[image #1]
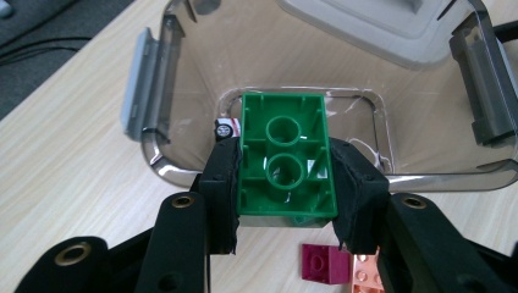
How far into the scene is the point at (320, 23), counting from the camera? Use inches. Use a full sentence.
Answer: The camera sees the point at (320, 23) at a depth of 13.6 in.
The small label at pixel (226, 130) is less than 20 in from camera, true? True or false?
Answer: true
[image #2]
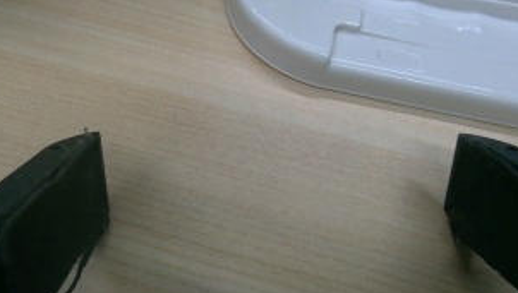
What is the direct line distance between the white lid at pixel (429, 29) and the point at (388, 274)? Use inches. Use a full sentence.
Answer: The estimated distance from the point at (388, 274) to the white lid at pixel (429, 29) is 2.9 in.
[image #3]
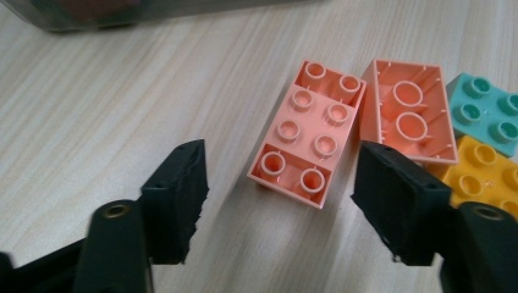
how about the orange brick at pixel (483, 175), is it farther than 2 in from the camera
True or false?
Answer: true
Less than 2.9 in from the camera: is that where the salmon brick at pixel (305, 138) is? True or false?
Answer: false
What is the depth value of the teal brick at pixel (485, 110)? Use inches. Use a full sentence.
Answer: The teal brick at pixel (485, 110) appears at a camera distance of 4.7 in.
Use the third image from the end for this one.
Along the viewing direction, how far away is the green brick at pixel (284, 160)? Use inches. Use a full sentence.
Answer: From the lens, the green brick at pixel (284, 160) is about 3.9 in away.
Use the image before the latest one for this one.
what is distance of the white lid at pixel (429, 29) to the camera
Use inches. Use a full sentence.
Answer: The white lid at pixel (429, 29) sits 4.5 in from the camera.
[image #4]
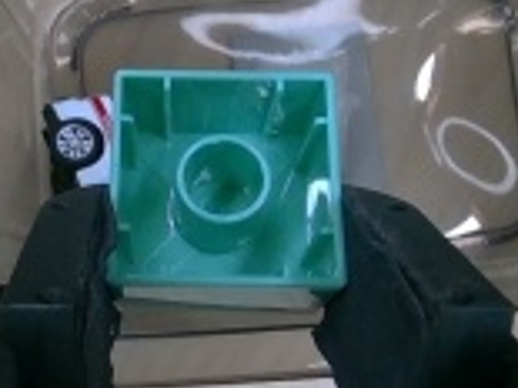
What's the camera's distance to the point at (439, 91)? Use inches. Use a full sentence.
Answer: The camera is separated from the point at (439, 91) by 11.5 in.
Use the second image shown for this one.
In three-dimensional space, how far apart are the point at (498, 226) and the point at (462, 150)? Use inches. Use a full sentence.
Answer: The direct distance between the point at (498, 226) and the point at (462, 150) works out to 0.7 in.
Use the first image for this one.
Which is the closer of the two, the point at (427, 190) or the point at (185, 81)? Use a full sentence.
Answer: Between the point at (427, 190) and the point at (185, 81), the lens is nearest to the point at (427, 190).
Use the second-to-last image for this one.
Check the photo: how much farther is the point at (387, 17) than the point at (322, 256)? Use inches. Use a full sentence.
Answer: The point at (387, 17) is more remote from the camera than the point at (322, 256) by 2.0 in.
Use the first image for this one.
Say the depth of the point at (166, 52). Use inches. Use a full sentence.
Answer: The estimated depth of the point at (166, 52) from the camera is 7.8 in.
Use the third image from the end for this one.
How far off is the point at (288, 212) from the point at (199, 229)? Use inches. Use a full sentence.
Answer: Taking depth into account, the point at (199, 229) and the point at (288, 212) are 0.9 in apart.
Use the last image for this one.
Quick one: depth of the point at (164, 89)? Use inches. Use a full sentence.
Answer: The picture puts the point at (164, 89) at a depth of 4.1 in.
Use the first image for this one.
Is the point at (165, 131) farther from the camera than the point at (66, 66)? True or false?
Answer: false
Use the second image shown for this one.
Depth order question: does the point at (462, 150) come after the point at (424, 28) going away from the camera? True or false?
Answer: false
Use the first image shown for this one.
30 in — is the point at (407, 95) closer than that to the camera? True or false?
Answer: true
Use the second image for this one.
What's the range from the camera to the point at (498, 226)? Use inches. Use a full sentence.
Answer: The point at (498, 226) has a depth from the camera of 2.9 in.
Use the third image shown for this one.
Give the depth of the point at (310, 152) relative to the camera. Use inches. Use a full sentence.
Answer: The distance from the camera to the point at (310, 152) is 4.4 in.
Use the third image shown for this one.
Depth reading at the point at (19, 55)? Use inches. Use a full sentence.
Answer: The distance between the lens and the point at (19, 55) is 5.7 in.
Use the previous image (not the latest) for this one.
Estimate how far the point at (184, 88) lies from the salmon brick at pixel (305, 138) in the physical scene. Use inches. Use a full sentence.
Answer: The straight-line distance between the salmon brick at pixel (305, 138) and the point at (184, 88) is 2.8 in.
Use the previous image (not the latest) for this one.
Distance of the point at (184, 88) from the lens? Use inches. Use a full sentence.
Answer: From where the picture was taken, the point at (184, 88) is about 5.6 in away.
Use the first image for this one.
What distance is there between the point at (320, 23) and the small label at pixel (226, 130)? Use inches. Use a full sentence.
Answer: Between the point at (320, 23) and the small label at pixel (226, 130), the distance is 8.0 in.
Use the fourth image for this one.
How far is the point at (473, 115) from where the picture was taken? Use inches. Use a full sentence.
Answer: In camera coordinates, the point at (473, 115) has a depth of 11.5 in.
